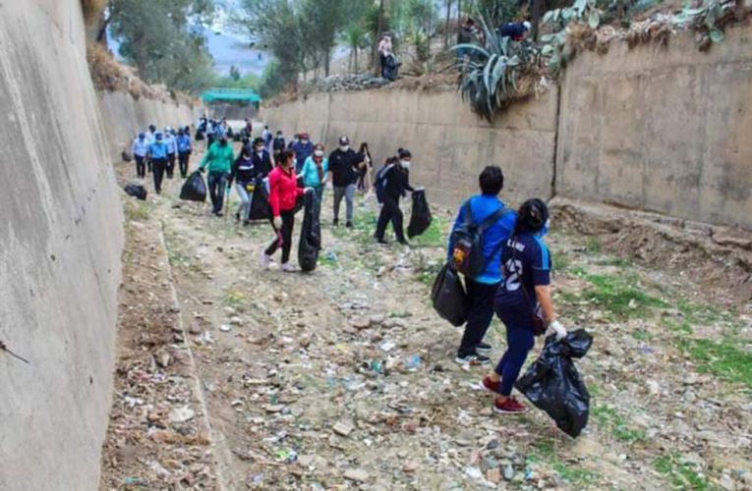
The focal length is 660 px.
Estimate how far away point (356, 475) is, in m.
4.00
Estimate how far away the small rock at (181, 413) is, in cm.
389.1
